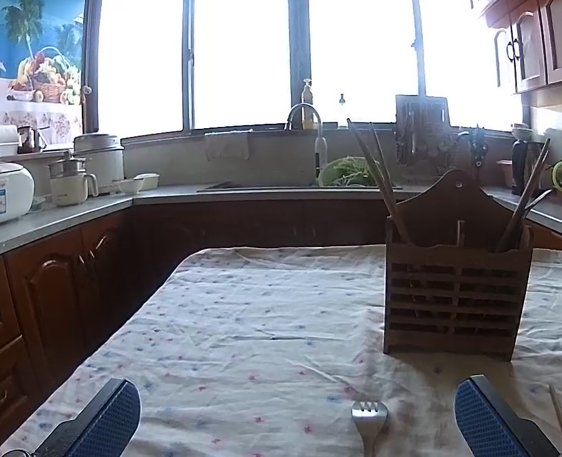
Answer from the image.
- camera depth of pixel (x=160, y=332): 17 inches
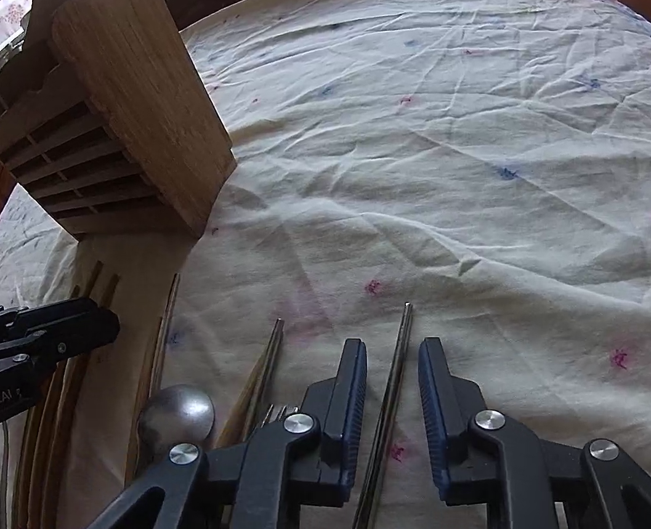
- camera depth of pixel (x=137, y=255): 8 inches
